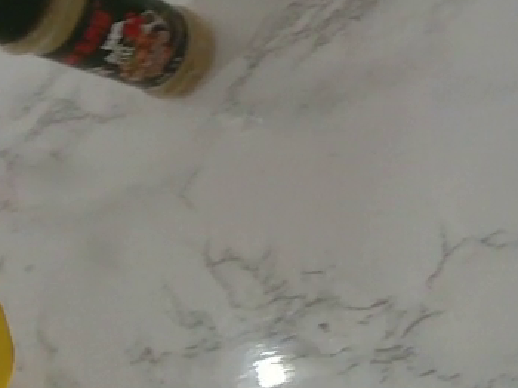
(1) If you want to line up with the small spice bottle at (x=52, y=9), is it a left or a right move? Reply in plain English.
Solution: For the small spice bottle at (x=52, y=9), it's left.
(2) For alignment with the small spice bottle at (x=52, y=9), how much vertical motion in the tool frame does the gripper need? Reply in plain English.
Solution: I'd say 0.025 metres up.
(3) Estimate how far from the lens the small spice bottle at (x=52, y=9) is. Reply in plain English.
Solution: Looks like 0.179 metres.
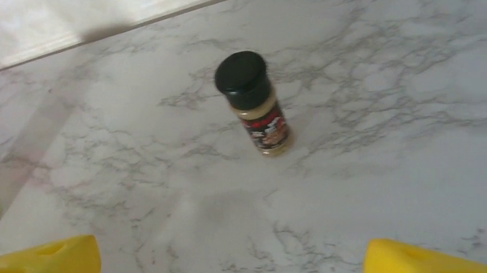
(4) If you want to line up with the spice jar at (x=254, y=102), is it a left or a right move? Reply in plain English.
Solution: For the spice jar at (x=254, y=102), it's right.
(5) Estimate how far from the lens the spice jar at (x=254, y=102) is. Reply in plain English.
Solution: Looks like 0.233 metres.
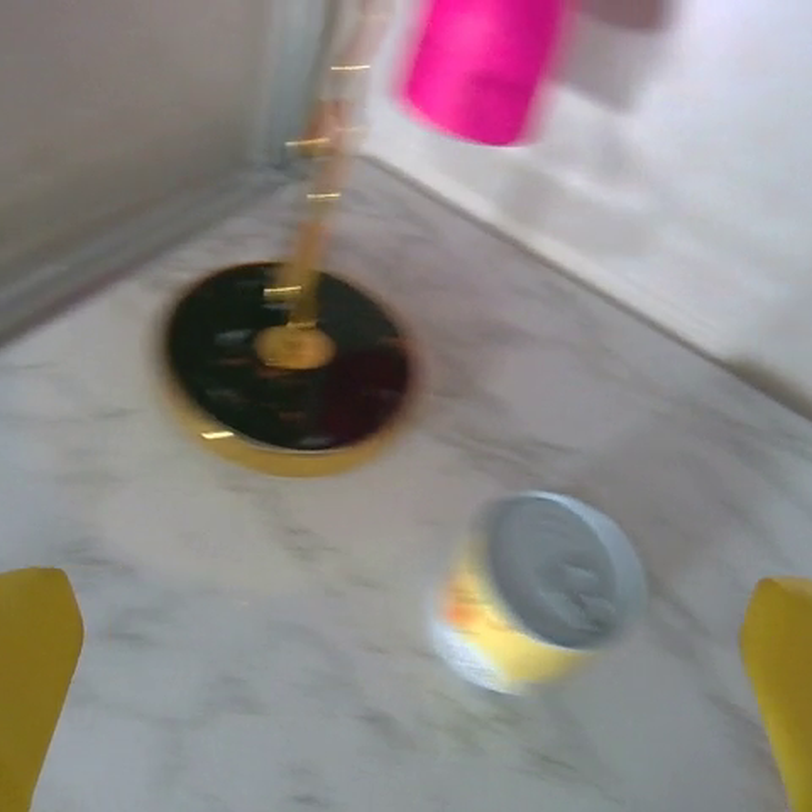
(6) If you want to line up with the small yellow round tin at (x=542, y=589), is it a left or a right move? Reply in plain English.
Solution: For the small yellow round tin, it's right.
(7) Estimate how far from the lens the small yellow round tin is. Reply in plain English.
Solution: Looks like 0.279 metres.
